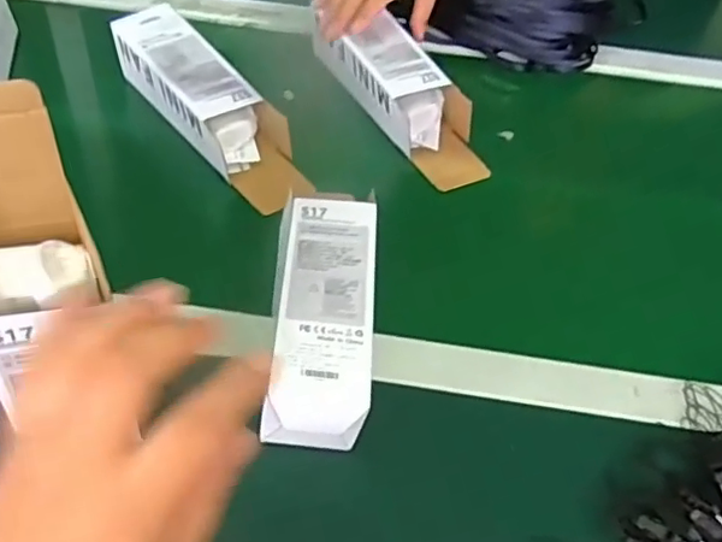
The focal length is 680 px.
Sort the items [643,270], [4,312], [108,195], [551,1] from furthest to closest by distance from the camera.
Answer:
1. [108,195]
2. [551,1]
3. [643,270]
4. [4,312]

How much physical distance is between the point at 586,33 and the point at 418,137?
0.886 feet

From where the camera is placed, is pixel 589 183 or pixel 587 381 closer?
pixel 587 381

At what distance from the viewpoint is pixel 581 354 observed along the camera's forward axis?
65.7 centimetres

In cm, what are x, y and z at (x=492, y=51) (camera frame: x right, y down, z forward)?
(14.2, -24.0, 79.2)

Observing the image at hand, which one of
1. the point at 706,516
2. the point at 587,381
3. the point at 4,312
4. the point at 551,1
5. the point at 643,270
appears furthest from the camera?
the point at 551,1

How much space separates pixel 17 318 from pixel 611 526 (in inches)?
14.63

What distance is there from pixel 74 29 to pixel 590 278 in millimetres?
655

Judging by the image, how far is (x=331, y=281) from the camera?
0.463 metres

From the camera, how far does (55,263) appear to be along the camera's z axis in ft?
0.995

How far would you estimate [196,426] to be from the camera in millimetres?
220

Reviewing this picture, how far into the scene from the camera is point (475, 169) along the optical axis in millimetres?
662

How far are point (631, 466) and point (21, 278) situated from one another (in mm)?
399

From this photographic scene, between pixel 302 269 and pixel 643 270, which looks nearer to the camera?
pixel 302 269

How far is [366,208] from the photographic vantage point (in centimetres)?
51.4

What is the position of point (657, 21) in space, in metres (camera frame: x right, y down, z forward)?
(0.443, -0.373, 1.108)

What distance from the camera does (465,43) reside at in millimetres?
802

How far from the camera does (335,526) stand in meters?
0.539

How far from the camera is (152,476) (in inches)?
8.18

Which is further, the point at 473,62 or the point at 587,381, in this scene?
the point at 473,62

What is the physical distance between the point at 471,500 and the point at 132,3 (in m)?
0.651

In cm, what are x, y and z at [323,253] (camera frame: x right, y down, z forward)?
(-2.8, -1.1, 47.9)

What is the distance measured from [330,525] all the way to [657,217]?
518 mm
